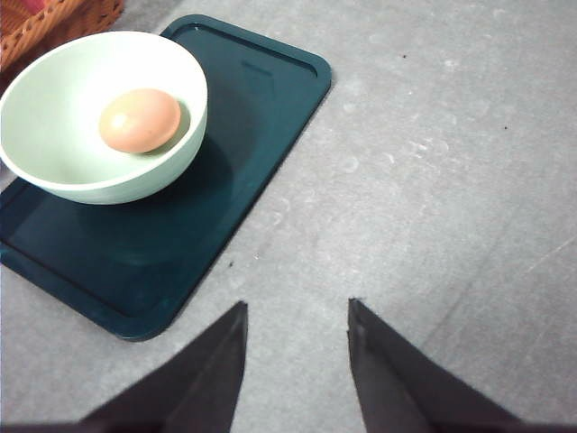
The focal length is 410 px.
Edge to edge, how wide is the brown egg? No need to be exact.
2 in
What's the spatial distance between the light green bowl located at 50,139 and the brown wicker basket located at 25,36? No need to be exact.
3 in
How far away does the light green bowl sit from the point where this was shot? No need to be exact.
11 in
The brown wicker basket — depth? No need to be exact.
11 in
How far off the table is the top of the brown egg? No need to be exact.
2 in
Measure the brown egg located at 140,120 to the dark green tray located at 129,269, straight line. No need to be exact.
4 in
